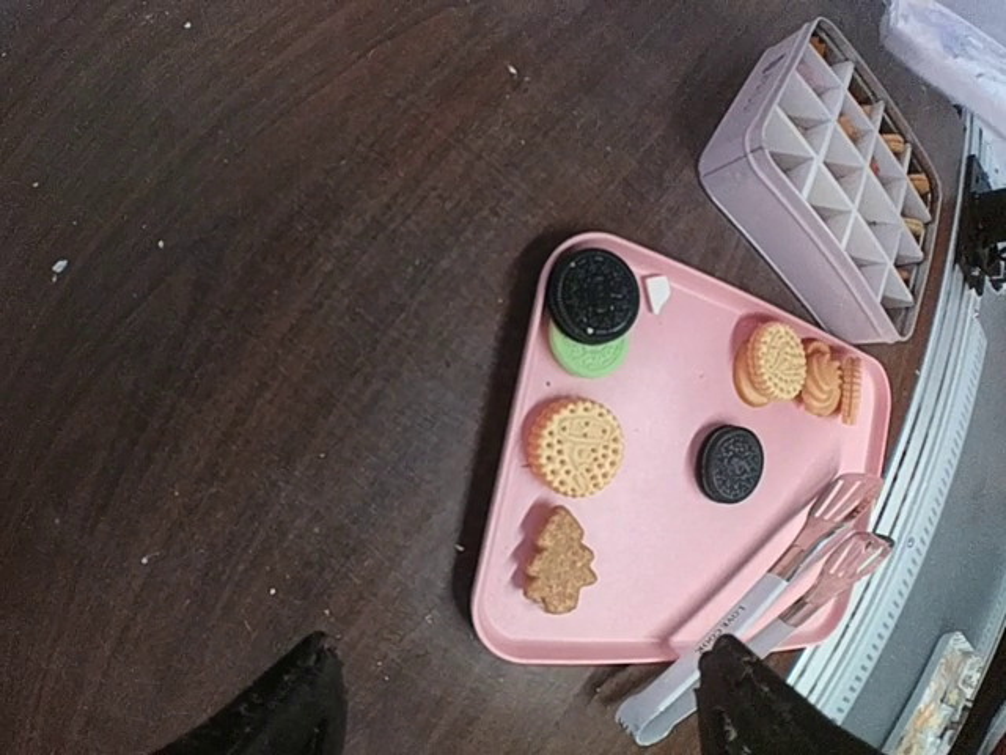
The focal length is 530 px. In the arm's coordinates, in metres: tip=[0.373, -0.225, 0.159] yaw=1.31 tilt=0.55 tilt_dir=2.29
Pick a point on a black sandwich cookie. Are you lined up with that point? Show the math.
Black sandwich cookie: at (591, 294)
Spot straight below the gripper: (415, 516)
Offset right in the image ≈ 0.078 m
Offset up in the image ≈ 0.104 m
Image right, in the arm's axes = (cos(yaw), sin(yaw)) = (cos(1.31), sin(1.31)) = (0.258, 0.966)
Image up, in the arm's axes = (-sin(yaw), cos(yaw)) = (-0.966, 0.258)
Move = offset right * image right + offset up * image up = 0.078 * (0.258, 0.966) + 0.104 * (-0.966, 0.258) = (-0.080, 0.102) m
Target = tip + move = (0.373, -0.225) + (-0.080, 0.102) = (0.293, -0.123) m
Distance to move = sqrt((-0.080)^2 + 0.102^2) = 0.130 m
Lined up (within 0.02 m)? 0.130 >= 0.02, so no
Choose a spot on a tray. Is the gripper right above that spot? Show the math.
Tray: at (679, 554)
Spot straight below the gripper: (415, 516)
Offset right in the image ≈ 0.150 m
Offset up in the image ≈ -0.034 m
Image right, in the arm's axes = (cos(yaw), sin(yaw)) = (cos(1.31), sin(1.31)) = (0.258, 0.966)
Image up, in the arm's axes = (-sin(yaw), cos(yaw)) = (-0.966, 0.258)
Move = offset right * image right + offset up * image up = 0.150 * (0.258, 0.966) + (-0.034) * (-0.966, 0.258) = (0.072, 0.136) m
Target = tip + move = (0.373, -0.225) + (0.072, 0.136) = (0.445, -0.089) m
Distance to move = sqrt(0.072^2 + 0.136^2) = 0.154 m
Lined up (within 0.02 m)? 0.154 >= 0.02, so no
